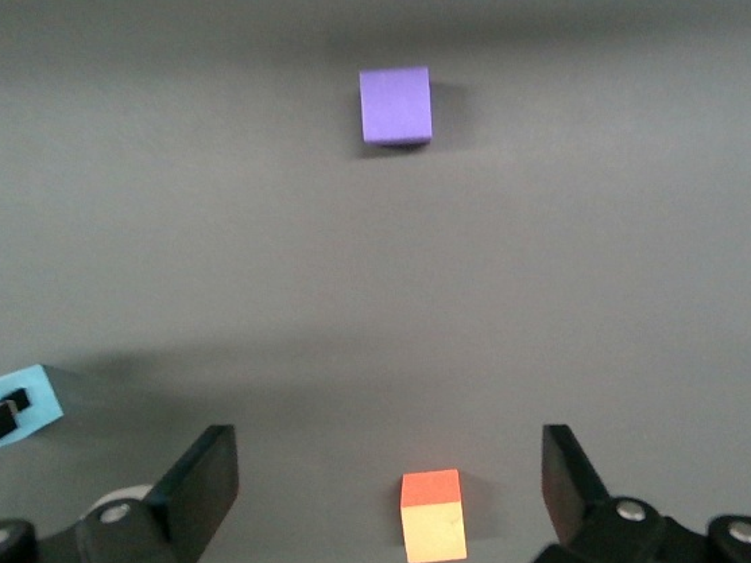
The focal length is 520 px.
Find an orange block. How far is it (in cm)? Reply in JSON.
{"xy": [434, 515], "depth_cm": 51.4}
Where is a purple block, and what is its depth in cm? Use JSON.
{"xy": [395, 105], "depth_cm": 46.5}
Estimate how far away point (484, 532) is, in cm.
57.7
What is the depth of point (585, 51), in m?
0.510
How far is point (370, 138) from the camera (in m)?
0.470
